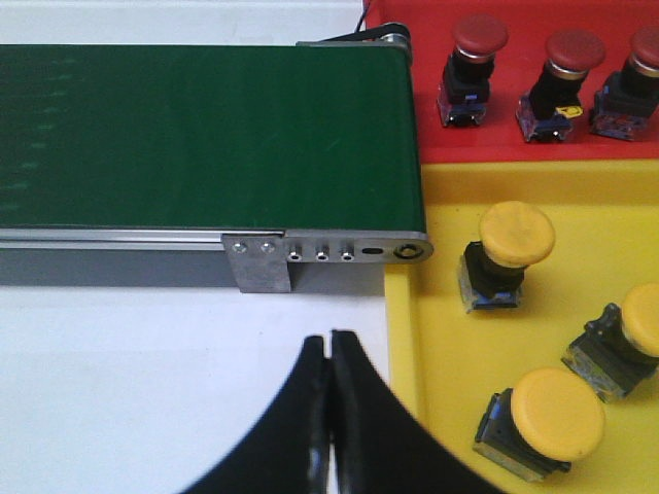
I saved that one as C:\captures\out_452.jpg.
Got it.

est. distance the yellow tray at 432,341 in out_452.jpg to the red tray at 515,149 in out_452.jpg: 146 mm.
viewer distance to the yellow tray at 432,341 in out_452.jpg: 309 mm.
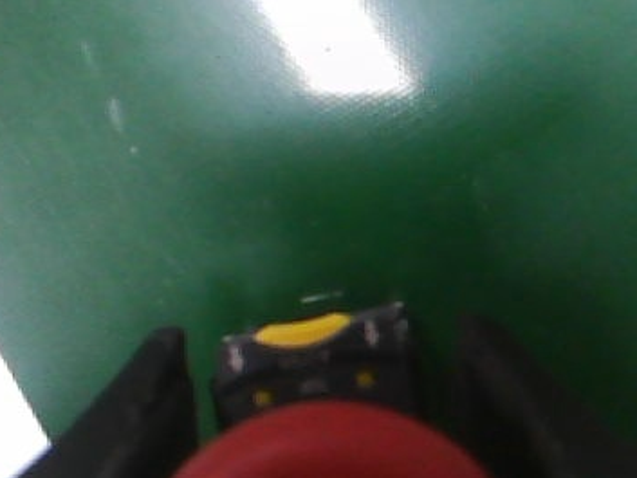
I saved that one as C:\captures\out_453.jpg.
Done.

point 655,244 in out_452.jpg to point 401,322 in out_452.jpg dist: 193 mm.
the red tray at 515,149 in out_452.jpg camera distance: 351 mm.
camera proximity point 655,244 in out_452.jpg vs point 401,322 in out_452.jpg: Point 401,322 in out_452.jpg.
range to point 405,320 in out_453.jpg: 113 mm.
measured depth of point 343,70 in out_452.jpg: 337 mm.
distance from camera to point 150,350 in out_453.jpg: 106 mm.
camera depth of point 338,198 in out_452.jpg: 282 mm.
